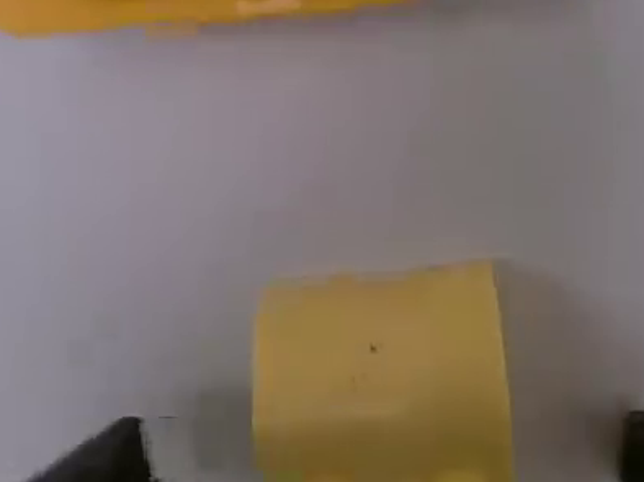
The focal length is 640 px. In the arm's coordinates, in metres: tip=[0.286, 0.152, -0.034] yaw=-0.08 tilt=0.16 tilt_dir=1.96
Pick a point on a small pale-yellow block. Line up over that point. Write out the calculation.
Small pale-yellow block: pixel (384, 381)
Where the gripper would land: (387, 451)
Offset right in the image ≈ 0.000 m
Offset up in the image ≈ 0.022 m
Image right, in the arm's axes = (cos(yaw), sin(yaw)) = (cos(-0.08), sin(-0.08)) = (0.997, -0.080)
Image up, in the arm's axes = (-sin(yaw), cos(yaw)) = (0.080, 0.997)
Move = offset right · image right + offset up · image up = 0.000 · (0.997, -0.080) + 0.022 · (0.080, 0.997) = (0.002, 0.022) m
Goal = tip + move = (0.286, 0.152) + (0.002, 0.022) = (0.288, 0.174) m
Length of the move = √(0.002² + 0.022²) = 0.022 m
Already lined up (within 0.02 m)? 0.022 ≥ 0.02, so no
